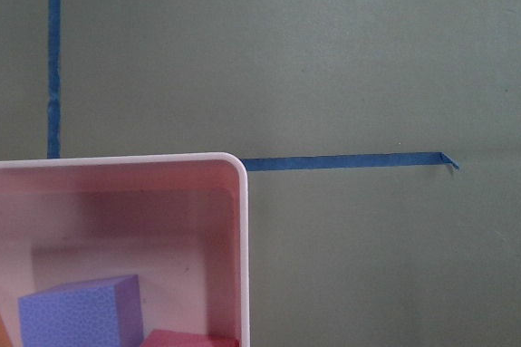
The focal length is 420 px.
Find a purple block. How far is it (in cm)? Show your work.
Location: (82, 326)
Edge pixels: (23, 341), (142, 329)
Span in the image = sqrt((142 - 23)^2 + (341 - 329)^2) = 120 px
Actual span ≈ 8.0 cm
Distance = focal length * actual span / span in the image = 420 * 8.0 / 120 = 28.0 cm
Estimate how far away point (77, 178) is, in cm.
27.8
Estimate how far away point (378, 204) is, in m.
0.328
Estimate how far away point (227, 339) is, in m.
0.311
